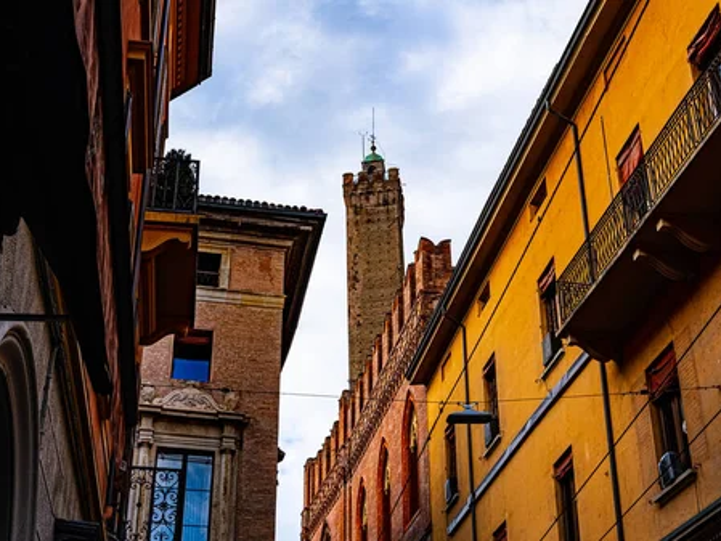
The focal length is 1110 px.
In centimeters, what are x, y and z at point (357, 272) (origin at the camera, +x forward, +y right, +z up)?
(6410, -19, -9)

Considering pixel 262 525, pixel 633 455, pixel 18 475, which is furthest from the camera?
pixel 262 525

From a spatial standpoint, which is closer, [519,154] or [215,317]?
[519,154]

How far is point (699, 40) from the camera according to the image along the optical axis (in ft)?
41.2

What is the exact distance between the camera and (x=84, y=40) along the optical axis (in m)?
4.52

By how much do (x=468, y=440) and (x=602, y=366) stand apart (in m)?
6.69

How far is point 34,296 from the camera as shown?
687 cm

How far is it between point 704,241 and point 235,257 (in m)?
14.6

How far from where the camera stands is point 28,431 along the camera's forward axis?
7.39 m

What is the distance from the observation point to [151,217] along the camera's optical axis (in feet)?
39.9

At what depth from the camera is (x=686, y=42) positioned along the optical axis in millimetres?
12891

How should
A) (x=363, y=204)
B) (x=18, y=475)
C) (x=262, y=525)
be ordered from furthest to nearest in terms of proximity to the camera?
(x=363, y=204)
(x=262, y=525)
(x=18, y=475)

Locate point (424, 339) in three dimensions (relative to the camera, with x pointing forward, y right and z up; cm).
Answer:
(2370, 137, -147)

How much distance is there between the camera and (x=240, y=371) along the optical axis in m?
23.3

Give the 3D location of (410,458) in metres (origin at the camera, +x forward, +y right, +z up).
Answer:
(26.51, 1.19, -4.48)

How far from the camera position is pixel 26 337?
665 centimetres

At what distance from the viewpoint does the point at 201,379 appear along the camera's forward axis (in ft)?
77.2

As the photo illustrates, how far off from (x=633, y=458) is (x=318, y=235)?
43.1 ft

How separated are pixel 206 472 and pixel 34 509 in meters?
15.0

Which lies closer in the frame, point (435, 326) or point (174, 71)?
point (174, 71)

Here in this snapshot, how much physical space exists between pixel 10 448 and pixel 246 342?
16.5 m

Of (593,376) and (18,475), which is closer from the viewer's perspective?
(18,475)

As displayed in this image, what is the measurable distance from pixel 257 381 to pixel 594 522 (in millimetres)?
10131
